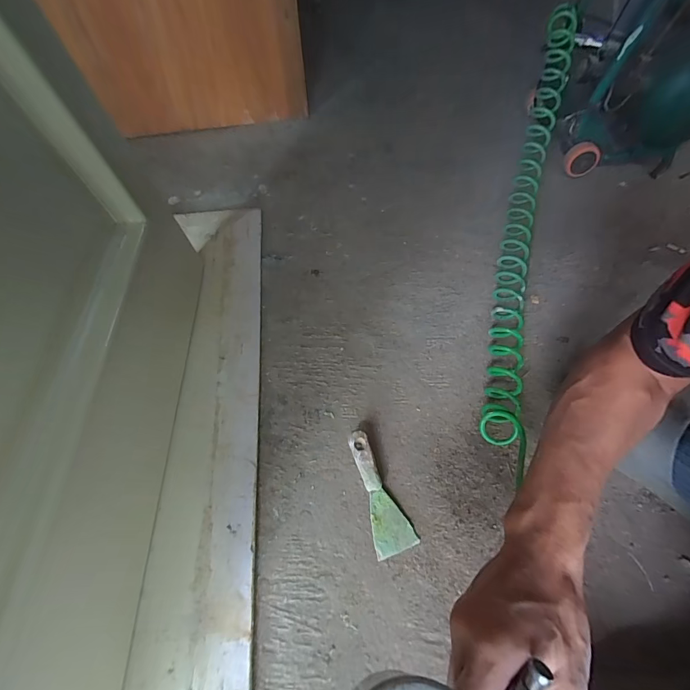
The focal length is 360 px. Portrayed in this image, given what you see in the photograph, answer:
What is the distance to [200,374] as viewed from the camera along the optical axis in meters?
0.60

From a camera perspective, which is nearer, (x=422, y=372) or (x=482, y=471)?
(x=482, y=471)

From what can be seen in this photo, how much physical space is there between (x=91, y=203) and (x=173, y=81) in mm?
660

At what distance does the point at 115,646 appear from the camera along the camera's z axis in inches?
16.00

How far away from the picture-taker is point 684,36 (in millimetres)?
747

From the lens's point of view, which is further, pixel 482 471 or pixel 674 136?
pixel 674 136

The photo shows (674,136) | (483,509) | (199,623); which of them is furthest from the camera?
(674,136)

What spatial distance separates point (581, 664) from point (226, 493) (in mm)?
409

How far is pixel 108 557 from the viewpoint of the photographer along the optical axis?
1.494 feet

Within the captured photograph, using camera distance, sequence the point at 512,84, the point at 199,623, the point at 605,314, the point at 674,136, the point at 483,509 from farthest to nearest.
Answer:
the point at 512,84 → the point at 674,136 → the point at 605,314 → the point at 483,509 → the point at 199,623

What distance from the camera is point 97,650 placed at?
0.40 meters

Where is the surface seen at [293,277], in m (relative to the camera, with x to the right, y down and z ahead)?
(-0.104, -0.135, 0.721)

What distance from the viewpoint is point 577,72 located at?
83.7 cm

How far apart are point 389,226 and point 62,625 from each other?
809 millimetres

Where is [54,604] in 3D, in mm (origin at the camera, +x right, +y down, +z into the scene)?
(-326, 291, 405)

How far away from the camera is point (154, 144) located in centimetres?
95.5

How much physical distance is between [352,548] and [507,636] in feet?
0.83

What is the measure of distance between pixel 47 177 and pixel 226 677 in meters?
0.61

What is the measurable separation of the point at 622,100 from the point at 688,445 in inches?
30.17

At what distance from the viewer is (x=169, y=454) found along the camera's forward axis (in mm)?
548

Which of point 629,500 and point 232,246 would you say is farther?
point 232,246

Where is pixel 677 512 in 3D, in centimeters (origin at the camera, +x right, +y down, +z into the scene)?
(47.0, 23.6, 51.0)

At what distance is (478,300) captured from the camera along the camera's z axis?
27.35 inches
